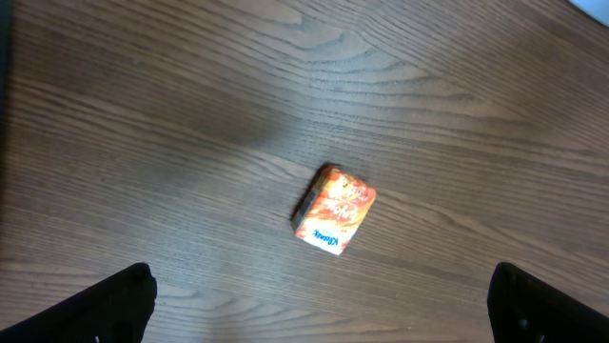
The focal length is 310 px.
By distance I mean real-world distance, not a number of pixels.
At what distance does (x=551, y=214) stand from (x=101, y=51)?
0.499 m

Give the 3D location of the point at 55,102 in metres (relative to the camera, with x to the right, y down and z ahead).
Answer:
(-0.199, -0.055, 0.243)

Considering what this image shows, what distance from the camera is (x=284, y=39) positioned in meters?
0.258

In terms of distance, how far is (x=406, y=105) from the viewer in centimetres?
29.6

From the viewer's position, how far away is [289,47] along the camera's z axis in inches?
10.27

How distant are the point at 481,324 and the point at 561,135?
0.855 ft

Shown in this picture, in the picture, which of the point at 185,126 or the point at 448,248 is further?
the point at 448,248

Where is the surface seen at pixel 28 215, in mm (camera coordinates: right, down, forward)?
(-243, 38, 266)

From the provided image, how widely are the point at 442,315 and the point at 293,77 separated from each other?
1.140ft

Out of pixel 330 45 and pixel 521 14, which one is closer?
pixel 330 45

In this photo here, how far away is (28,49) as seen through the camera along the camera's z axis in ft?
0.752

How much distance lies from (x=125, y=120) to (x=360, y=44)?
21.0 centimetres

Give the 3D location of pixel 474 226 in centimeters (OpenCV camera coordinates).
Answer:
(19.5, 6.3, 35.7)

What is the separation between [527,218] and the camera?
14.49 inches

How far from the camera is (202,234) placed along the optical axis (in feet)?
0.986

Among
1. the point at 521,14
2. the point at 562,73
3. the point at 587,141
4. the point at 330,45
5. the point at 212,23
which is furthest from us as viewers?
the point at 587,141

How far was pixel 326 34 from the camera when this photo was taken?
26.3 centimetres

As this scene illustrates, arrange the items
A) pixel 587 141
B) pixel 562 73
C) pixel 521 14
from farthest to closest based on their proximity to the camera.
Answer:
pixel 587 141 > pixel 562 73 > pixel 521 14

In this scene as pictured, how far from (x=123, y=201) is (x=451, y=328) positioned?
0.419 meters

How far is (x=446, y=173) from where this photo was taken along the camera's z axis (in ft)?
1.076

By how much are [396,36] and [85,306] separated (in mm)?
286

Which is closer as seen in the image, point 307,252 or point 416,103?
point 416,103

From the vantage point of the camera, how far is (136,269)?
0.295 ft
